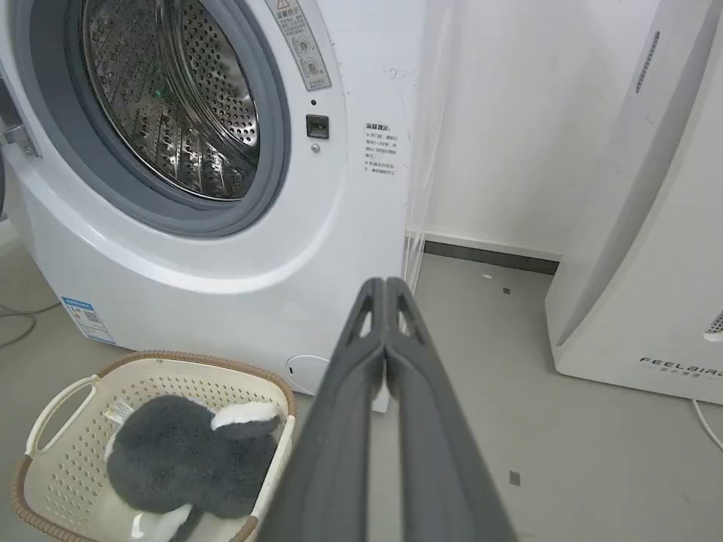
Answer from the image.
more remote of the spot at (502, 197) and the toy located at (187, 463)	spot at (502, 197)
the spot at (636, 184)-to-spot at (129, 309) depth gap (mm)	150
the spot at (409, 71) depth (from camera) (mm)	299
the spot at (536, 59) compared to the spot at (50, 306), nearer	spot at (536, 59)
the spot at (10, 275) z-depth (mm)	939
